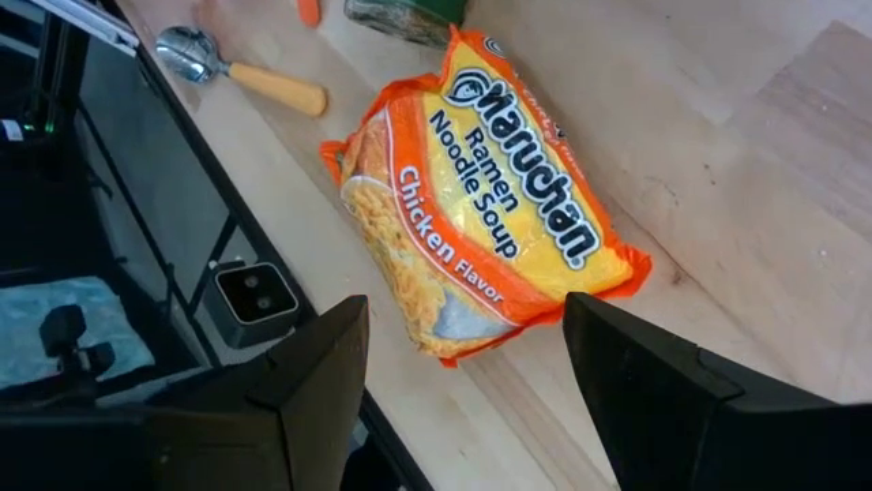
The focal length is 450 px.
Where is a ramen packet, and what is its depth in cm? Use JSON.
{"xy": [476, 205], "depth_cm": 18.2}
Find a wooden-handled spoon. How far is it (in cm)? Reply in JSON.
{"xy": [245, 75], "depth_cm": 31.3}
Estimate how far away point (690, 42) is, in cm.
16.4
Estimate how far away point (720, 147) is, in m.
0.162
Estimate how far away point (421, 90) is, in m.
0.197
